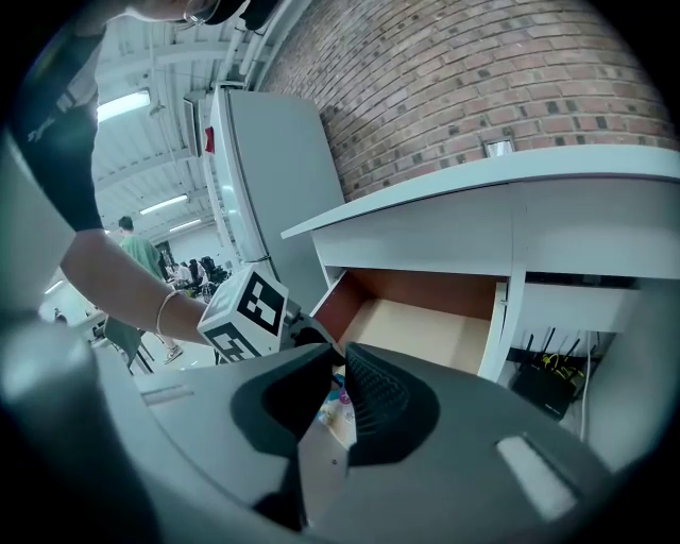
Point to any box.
(337, 410)
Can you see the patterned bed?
no
